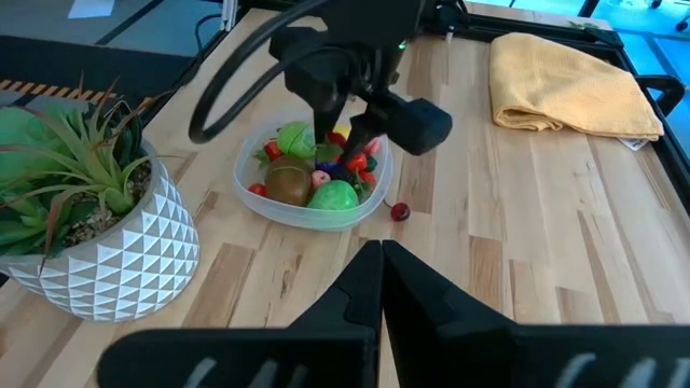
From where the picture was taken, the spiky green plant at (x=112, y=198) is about 23.8cm away.
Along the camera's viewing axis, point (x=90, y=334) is 30.6cm out.
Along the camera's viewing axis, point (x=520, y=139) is 50.2cm out.
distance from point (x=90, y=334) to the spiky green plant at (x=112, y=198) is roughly 15.4cm
